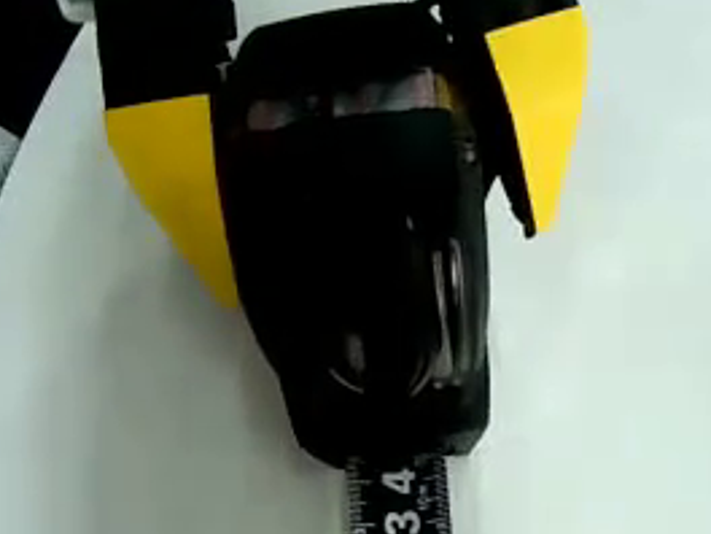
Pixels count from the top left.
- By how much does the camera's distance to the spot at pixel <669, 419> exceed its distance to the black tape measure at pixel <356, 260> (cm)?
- 3.8 cm.
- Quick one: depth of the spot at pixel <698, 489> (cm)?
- 11.6 cm.
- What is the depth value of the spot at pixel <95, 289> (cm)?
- 18.5 cm.
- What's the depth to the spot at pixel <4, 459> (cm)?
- 15.8 cm.
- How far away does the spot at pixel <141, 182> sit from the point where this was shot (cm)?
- 10.4 cm.
